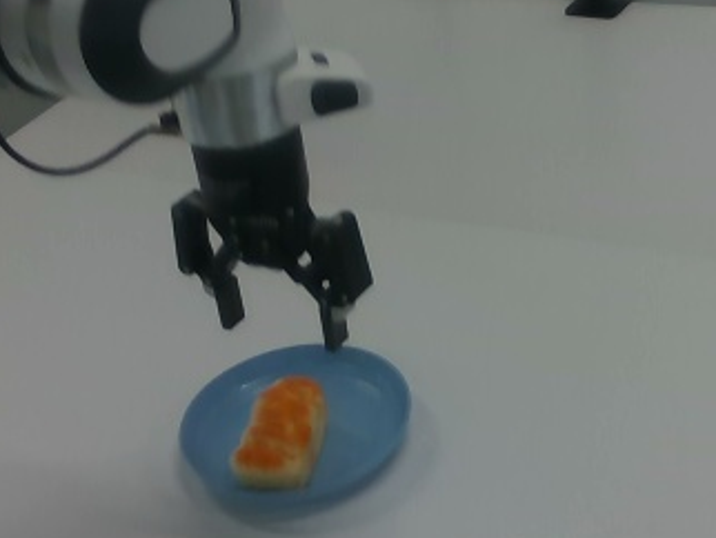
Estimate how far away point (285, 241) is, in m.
0.924
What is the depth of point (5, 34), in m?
0.783
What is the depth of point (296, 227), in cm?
91.4
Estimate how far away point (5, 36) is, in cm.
78.4
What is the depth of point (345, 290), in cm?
91.8
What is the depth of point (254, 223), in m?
0.930
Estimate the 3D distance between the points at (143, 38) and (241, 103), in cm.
11.0
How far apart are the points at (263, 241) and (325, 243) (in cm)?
4.7
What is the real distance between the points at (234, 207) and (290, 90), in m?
0.090
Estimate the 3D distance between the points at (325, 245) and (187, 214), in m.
0.116
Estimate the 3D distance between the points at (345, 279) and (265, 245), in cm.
6.1
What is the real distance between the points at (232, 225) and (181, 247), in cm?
5.7
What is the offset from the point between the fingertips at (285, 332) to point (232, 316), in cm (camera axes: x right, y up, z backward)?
-4.1, 1.1, -1.4
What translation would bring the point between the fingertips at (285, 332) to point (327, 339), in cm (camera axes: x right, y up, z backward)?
3.3, -0.3, 3.5
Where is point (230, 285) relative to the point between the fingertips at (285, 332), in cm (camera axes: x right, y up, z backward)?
-4.1, 3.4, -0.6
